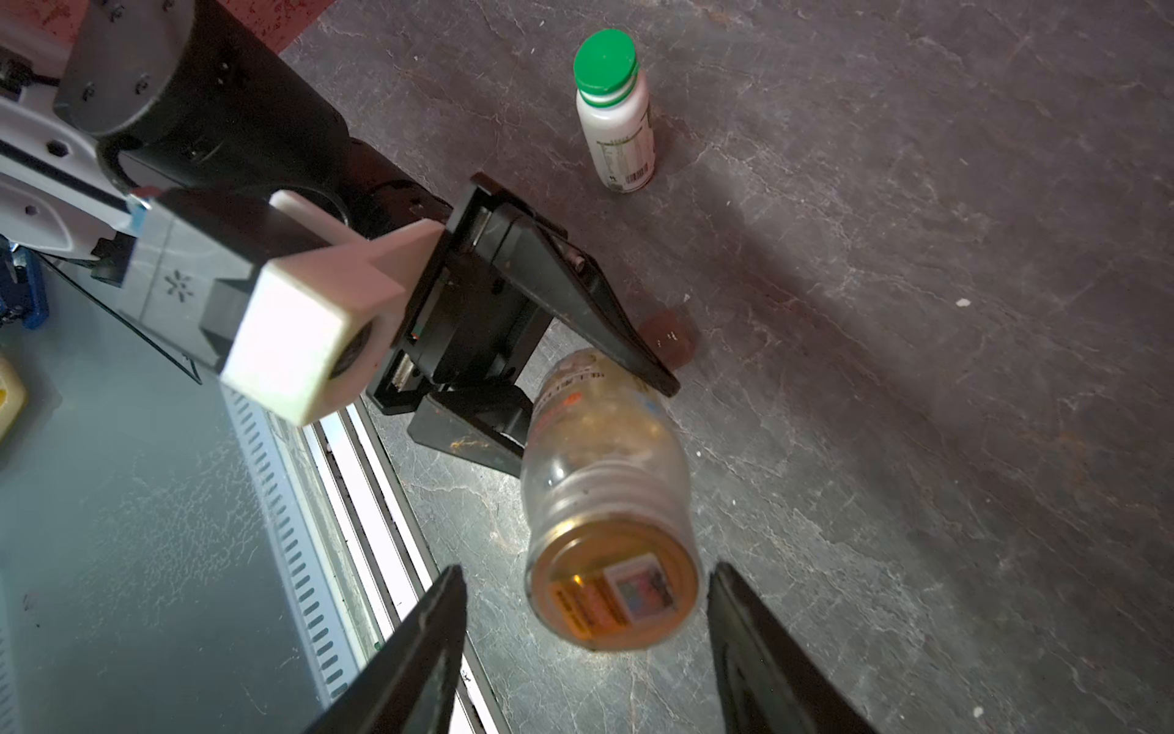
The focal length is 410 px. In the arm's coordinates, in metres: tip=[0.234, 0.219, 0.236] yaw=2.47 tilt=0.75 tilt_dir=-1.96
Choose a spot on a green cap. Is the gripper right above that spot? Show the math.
Green cap: at (606, 62)
Where the gripper would land: (575, 592)
Gap right in the picture ≈ -0.007 m (measured parallel to the ground, though from here the point appears right of the landing spot)
Gap up in the picture ≈ 0.254 m
Picture right, in the arm's axes = (cos(yaw), sin(yaw)) = (cos(2.47), sin(2.47)) = (-0.783, 0.622)
Picture up, in the arm's axes = (-sin(yaw), cos(yaw)) = (-0.622, -0.783)
Move = gap right × picture right + gap up × picture up = -0.007 × (-0.783, 0.622) + 0.254 × (-0.622, -0.783) = (-0.153, -0.203) m
Target = tip + move = (0.234, 0.219) + (-0.153, -0.203) = (0.081, 0.016) m
Distance to move = √((-0.153)² + (-0.203)²) = 0.254 m
Lined up (within 0.02 m)? 0.254 ≥ 0.02, so no
